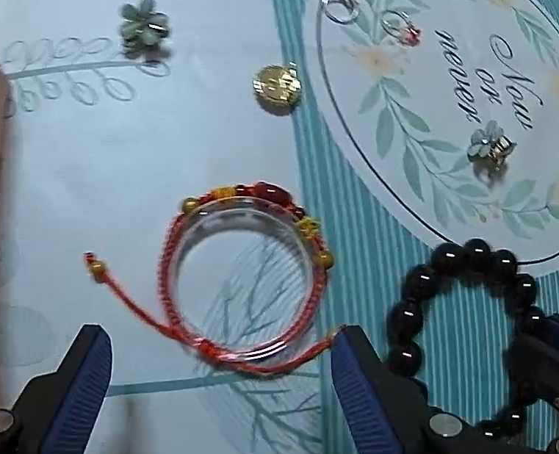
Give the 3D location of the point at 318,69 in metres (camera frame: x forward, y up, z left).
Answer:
(0.191, 0.069, -0.018)

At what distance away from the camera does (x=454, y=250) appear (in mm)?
179

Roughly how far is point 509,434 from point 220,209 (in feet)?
0.534

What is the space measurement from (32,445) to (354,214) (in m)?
0.143

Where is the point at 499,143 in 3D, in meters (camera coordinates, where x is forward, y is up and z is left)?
(0.188, 0.037, -0.102)

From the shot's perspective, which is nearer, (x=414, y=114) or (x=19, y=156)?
(x=19, y=156)

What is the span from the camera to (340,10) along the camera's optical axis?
7.95 inches

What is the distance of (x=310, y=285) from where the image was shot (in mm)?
169

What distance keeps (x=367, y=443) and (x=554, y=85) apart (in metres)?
0.240

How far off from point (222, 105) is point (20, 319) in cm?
11.5

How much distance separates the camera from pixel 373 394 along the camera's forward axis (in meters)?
0.091

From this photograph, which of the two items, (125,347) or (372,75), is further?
(372,75)

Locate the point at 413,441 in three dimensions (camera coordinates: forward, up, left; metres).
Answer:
(0.077, -0.040, -0.027)

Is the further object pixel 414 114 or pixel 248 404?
pixel 414 114

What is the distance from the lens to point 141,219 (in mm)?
161

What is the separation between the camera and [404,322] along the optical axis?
0.551ft

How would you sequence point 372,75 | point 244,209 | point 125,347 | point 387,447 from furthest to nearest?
point 372,75 > point 244,209 > point 125,347 > point 387,447

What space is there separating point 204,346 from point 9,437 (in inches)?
3.59

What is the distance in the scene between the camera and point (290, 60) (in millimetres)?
189

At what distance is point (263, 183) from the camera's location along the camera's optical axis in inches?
6.55

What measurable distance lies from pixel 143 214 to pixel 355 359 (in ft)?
0.317

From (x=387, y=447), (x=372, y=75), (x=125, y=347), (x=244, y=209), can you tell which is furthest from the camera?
(x=372, y=75)

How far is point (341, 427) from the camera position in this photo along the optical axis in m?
0.161
